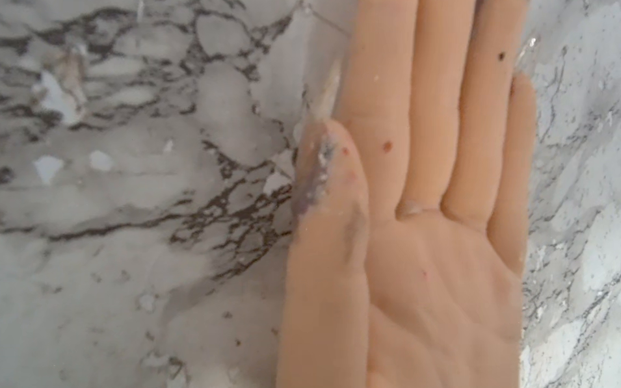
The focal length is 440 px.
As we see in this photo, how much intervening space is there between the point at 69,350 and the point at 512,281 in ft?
0.375

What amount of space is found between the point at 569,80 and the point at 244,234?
0.536 feet

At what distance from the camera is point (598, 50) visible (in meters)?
0.205

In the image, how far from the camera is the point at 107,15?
0.082 meters

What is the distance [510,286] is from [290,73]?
0.273 ft

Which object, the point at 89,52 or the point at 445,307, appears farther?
the point at 445,307

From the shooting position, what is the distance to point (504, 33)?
0.408 ft

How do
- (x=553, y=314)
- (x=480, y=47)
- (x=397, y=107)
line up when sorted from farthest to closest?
(x=553, y=314)
(x=480, y=47)
(x=397, y=107)

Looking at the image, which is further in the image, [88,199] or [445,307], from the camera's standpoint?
[445,307]

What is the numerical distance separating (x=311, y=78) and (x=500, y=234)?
68 mm

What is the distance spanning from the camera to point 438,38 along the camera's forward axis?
0.113 metres

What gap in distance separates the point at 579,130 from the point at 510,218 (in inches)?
4.13

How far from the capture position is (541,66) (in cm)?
17.7

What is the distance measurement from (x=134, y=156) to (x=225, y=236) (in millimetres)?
27

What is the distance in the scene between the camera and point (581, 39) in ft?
0.635

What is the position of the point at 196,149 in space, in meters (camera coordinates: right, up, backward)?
(-0.025, 0.009, -0.096)

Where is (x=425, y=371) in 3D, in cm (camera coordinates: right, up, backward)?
(2.6, -3.8, -10.0)

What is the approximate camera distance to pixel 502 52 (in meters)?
0.125

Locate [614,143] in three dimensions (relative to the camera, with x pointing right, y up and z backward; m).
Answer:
(0.155, 0.024, -0.228)

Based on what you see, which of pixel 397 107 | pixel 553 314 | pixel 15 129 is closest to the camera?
pixel 15 129

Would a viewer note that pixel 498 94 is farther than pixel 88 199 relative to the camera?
Yes

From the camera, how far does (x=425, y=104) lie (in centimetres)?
11.3

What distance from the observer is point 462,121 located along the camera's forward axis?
0.405 feet
